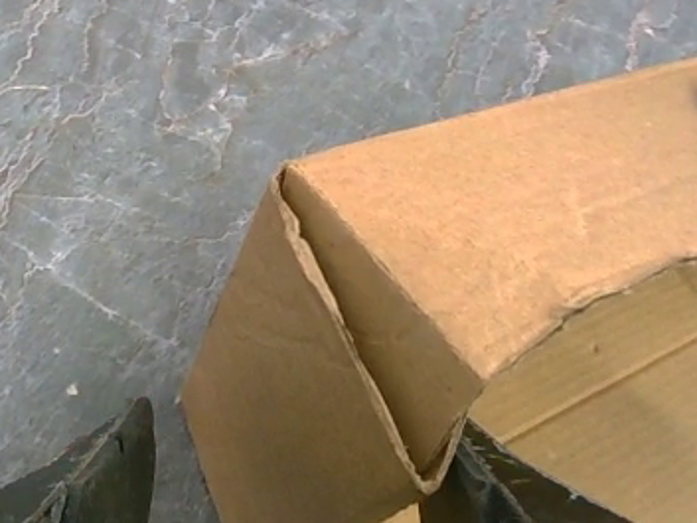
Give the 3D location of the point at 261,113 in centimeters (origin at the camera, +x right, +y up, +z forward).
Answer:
(-2.8, 4.6, 24.5)

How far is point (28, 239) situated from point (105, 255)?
20 millimetres

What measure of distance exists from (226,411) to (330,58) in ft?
0.492

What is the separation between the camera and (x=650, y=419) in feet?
0.780

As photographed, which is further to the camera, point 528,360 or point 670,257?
point 528,360

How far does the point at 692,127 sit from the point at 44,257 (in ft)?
0.496

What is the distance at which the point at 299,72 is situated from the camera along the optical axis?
0.851ft

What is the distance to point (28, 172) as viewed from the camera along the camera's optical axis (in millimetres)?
206

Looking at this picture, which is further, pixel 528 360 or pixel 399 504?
pixel 528 360

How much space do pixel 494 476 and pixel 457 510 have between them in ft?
0.043

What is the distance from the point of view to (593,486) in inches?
8.62

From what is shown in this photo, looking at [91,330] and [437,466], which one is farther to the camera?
[91,330]

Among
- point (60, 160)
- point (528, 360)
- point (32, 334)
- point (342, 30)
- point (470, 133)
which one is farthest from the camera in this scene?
point (342, 30)

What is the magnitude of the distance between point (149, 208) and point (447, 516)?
131 mm

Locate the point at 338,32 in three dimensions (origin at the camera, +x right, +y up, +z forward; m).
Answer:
(-0.004, 0.079, 0.275)

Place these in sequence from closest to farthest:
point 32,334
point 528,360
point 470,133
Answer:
point 470,133 → point 32,334 → point 528,360

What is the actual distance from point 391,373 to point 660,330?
17.6 centimetres

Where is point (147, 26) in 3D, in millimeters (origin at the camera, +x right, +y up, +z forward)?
(-64, 74, 246)

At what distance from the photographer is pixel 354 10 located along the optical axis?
284mm

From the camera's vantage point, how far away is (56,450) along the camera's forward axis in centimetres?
17.3

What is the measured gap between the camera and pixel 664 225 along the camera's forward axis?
0.124 m

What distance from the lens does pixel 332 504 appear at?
12.9 cm

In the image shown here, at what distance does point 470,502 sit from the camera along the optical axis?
0.104 meters
